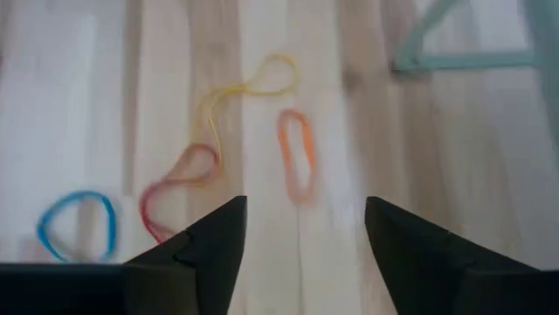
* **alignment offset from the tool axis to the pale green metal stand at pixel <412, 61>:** Right by 10.7 centimetres / up by 4.8 centimetres.
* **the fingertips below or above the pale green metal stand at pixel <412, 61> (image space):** Below.
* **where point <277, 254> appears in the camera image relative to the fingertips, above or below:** Below.
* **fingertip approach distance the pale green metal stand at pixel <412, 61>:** 17.1 centimetres.
